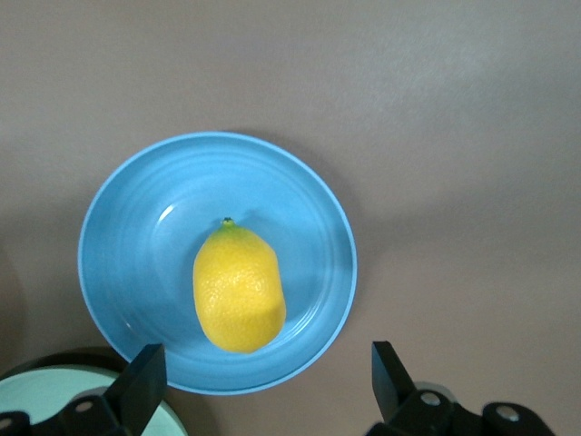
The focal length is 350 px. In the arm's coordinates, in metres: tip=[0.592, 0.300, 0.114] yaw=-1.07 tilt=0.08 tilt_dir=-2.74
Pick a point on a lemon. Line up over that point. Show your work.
Lemon: pixel (239, 289)
Spot straight below the gripper: (275, 295)
Offset right in the picture ≈ -0.021 m
Offset up in the picture ≈ 0.008 m
Picture right, in the arm's axes = (cos(yaw), sin(yaw)) = (cos(-1.07), sin(-1.07)) = (0.480, -0.877)
Picture up, in the arm's axes = (-sin(yaw), cos(yaw)) = (0.877, 0.480)
Move = offset right · picture right + offset up · picture up = -0.021 · (0.480, -0.877) + 0.008 · (0.877, 0.480) = (-0.003, 0.022) m
New position = tip + move = (0.592, 0.300) + (-0.003, 0.022) = (0.589, 0.322) m
Length of the move = √((-0.003)² + 0.022²) = 0.022 m
Lined up already (within 0.02 m)? 0.022 ≥ 0.02, so no
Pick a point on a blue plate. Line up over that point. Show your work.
Blue plate: pixel (137, 246)
Spot straight below the gripper: (275, 295)
Offset right in the picture ≈ -0.100 m
Offset up in the picture ≈ 0.023 m
Picture right, in the arm's axes = (cos(yaw), sin(yaw)) = (cos(-1.07), sin(-1.07)) = (0.480, -0.877)
Picture up, in the arm's axes = (-sin(yaw), cos(yaw)) = (0.877, 0.480)
Move = offset right · picture right + offset up · picture up = -0.100 · (0.480, -0.877) + 0.023 · (0.877, 0.480) = (-0.028, 0.099) m
New position = tip + move = (0.592, 0.300) + (-0.028, 0.099) = (0.564, 0.399) m
Length of the move = √((-0.028)² + 0.099²) = 0.103 m
Lined up already (within 0.02 m)? 0.103 ≥ 0.02, so no
